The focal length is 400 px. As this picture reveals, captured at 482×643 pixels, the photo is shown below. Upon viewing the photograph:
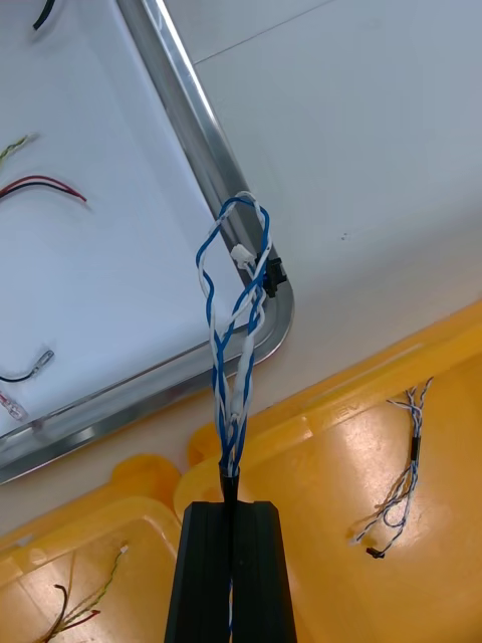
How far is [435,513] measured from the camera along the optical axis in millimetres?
317

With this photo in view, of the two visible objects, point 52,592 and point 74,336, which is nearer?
point 74,336

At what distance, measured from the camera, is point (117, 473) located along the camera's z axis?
0.29 m

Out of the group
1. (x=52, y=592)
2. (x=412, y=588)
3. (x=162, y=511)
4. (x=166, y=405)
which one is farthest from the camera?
(x=412, y=588)

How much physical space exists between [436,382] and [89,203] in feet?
0.91

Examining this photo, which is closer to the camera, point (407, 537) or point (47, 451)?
point (47, 451)

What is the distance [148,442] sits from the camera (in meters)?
0.29

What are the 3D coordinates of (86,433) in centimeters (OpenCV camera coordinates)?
(-9.4, 7.2, 25.4)

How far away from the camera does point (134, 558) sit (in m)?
0.30

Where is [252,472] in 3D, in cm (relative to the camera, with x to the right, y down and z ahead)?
(1.5, 11.5, 29.9)

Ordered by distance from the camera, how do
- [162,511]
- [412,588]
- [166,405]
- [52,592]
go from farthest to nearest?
[412,588] > [52,592] > [166,405] > [162,511]

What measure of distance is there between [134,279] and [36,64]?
0.14 metres

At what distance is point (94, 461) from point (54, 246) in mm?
155

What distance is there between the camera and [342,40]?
25.4 centimetres

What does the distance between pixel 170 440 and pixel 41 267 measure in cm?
14.9

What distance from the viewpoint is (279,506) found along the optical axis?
30.5 centimetres

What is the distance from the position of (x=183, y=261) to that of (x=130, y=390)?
0.310 feet

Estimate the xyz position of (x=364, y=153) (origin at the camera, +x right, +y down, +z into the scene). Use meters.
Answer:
(0.089, -0.114, 0.267)

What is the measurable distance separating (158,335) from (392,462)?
204 millimetres

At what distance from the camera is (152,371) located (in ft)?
0.90

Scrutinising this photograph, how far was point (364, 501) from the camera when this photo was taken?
0.31 m

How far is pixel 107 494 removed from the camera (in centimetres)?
25.1

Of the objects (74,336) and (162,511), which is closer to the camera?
(162,511)
